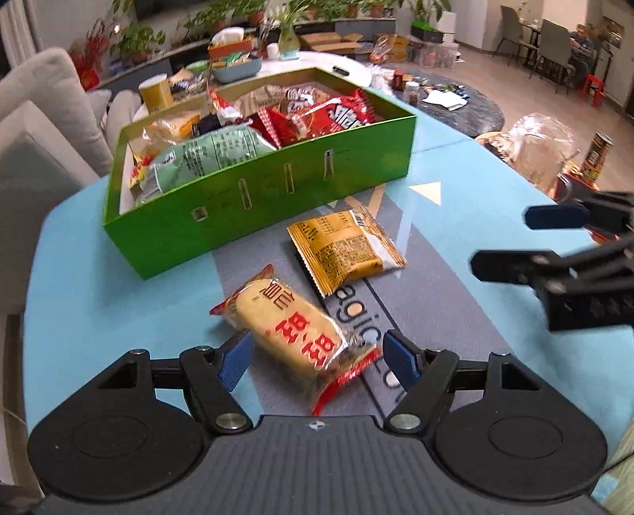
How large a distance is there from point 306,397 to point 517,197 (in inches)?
11.63

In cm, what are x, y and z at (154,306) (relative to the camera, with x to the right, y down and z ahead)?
(-13.0, 3.3, 21.1)

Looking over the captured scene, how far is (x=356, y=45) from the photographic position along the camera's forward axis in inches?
70.27

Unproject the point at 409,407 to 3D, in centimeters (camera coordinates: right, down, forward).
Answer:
(2.3, 3.5, 6.6)

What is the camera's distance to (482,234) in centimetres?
23.8

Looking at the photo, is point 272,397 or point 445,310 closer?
point 272,397

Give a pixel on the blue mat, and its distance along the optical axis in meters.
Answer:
[99,285], 0.224 meters

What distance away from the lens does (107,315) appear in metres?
0.206

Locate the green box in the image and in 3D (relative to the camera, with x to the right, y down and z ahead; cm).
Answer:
(277, 198), at (-3.1, -5.4, 23.6)

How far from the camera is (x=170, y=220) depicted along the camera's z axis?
199mm

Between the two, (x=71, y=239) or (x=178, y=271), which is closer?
(x=178, y=271)

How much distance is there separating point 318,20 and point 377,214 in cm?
251.0

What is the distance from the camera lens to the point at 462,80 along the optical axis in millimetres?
1993

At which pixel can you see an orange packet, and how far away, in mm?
[345,252], 212 mm

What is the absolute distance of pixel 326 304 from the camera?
0.676 ft

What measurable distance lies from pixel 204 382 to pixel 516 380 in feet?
0.313

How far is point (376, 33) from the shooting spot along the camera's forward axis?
2031mm

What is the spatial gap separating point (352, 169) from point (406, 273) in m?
0.102

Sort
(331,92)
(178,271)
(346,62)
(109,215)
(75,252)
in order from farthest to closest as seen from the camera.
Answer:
(346,62), (331,92), (75,252), (178,271), (109,215)

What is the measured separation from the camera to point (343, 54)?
71.59 inches
